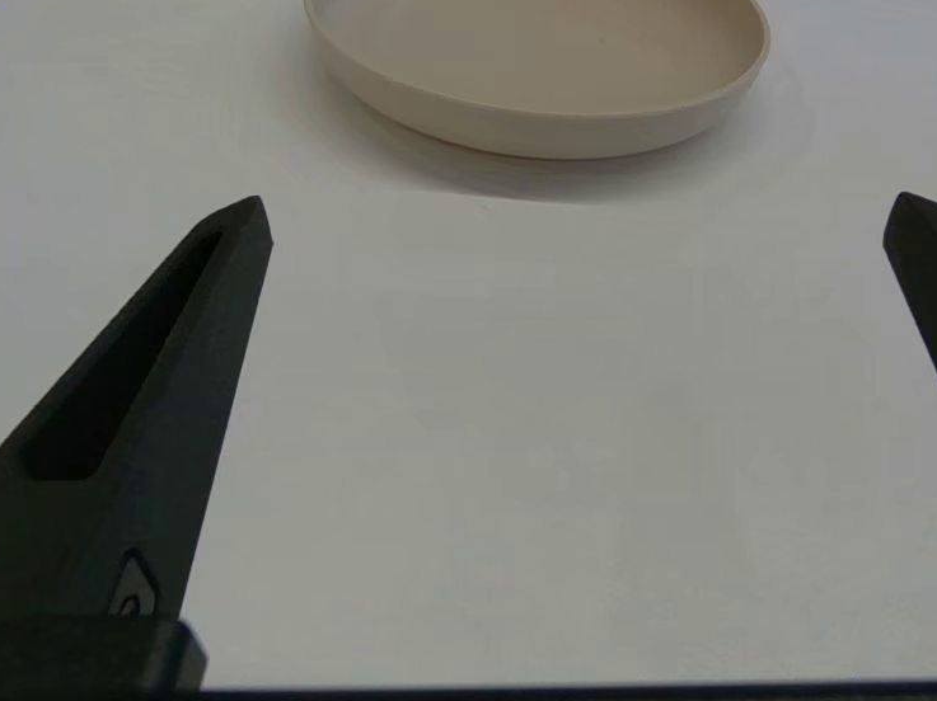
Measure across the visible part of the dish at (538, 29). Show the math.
Real size ≈ 20.4 cm
Edge pixels: (310, 21), (768, 52)
Size in pixels = sqrt((768 - 310)^2 + (52 - 21)^2) = 459 px
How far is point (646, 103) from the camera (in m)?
0.370
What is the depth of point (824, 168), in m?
0.354
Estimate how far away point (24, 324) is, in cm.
24.9
